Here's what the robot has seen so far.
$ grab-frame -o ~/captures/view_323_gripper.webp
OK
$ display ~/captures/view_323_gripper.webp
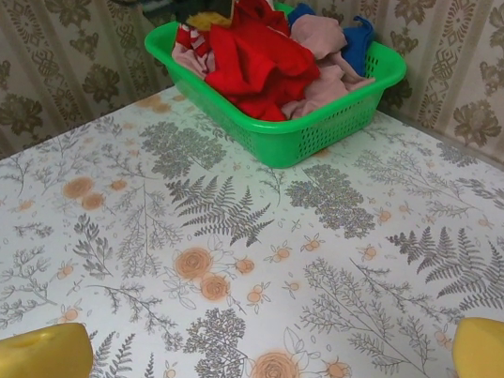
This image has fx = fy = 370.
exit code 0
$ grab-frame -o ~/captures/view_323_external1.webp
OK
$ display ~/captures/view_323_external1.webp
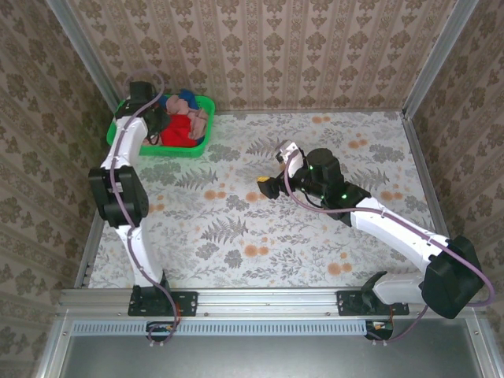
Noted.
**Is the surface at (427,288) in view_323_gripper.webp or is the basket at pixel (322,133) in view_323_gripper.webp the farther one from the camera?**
The basket at pixel (322,133) in view_323_gripper.webp

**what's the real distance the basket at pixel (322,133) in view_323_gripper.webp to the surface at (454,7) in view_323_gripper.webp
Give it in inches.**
Approximately 9.1 inches

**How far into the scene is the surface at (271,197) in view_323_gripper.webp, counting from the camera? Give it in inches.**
Approximately 18.2 inches

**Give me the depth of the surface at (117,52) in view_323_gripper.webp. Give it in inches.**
Approximately 26.1 inches

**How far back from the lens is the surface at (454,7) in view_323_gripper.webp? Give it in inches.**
Approximately 18.0 inches

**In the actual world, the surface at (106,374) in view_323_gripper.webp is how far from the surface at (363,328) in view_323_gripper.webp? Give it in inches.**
Approximately 9.3 inches

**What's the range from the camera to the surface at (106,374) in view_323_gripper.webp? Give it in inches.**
Approximately 12.7 inches

